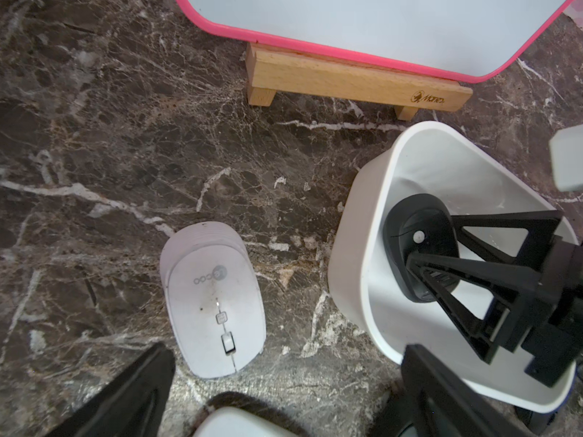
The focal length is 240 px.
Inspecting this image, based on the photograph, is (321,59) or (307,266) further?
(307,266)

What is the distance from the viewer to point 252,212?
0.194 meters

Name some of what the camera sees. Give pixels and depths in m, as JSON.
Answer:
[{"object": "wooden stand", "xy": [353, 82], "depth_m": 0.171}, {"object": "white mouse", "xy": [214, 303], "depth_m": 0.150}]

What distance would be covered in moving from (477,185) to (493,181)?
0.48 inches

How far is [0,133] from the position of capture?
14.3cm

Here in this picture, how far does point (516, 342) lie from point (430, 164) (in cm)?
13.6

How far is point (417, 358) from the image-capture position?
0.091 metres

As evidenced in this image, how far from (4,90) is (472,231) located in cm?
37.7

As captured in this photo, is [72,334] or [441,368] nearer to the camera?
[441,368]

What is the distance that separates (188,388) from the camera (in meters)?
0.168

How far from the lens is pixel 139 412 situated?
7.3cm

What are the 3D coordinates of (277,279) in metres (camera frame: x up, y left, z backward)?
(-0.046, 0.012, -0.197)

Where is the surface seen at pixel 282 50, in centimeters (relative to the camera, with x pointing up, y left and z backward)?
(10.2, 0.6, -15.7)

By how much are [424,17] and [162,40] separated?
186 mm

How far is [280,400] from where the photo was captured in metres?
0.191

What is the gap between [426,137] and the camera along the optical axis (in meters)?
0.188

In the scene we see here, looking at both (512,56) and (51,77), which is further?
(512,56)

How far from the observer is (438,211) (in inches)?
8.22
